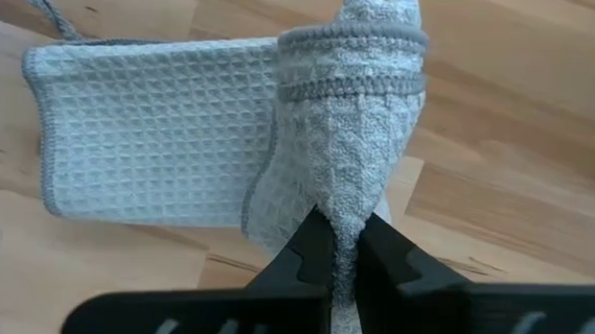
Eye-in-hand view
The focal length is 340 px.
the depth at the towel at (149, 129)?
About 15.7 cm.
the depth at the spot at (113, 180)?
About 16.2 cm.
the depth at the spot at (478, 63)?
About 17.2 cm.
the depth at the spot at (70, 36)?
About 18.9 cm.
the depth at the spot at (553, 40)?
About 16.7 cm.
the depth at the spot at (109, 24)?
About 18.7 cm.
